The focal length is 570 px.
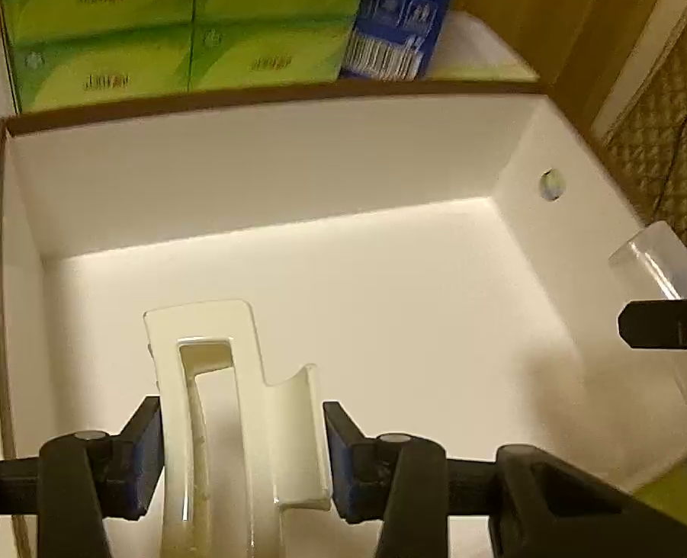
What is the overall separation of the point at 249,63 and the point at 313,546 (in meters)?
0.34

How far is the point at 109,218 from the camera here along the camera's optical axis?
306mm

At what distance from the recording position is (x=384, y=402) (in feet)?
1.04

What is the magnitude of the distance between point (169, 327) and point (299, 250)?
0.22m

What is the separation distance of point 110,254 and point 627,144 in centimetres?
88.4

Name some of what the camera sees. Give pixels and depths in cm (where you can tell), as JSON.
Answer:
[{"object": "cup", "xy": [667, 277], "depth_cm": 20.9}, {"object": "open white cardboard box", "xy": [11, 263]}, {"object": "white plastic holder", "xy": [232, 399]}]

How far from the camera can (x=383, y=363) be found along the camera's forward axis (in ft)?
1.09

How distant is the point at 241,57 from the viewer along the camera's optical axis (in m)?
0.41

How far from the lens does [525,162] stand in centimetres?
39.2

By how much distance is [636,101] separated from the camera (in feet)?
2.80

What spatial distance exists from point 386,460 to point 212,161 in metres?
0.23

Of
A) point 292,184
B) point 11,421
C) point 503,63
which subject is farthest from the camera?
point 503,63

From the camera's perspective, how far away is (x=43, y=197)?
273 millimetres

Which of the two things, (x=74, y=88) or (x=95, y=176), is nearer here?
(x=95, y=176)

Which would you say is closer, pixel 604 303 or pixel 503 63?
pixel 604 303

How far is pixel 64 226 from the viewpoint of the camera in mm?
297

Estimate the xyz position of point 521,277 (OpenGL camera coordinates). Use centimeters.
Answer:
(13.1, 0.1, -40.2)

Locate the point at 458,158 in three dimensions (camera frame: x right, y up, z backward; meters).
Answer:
(0.081, 0.082, -0.384)
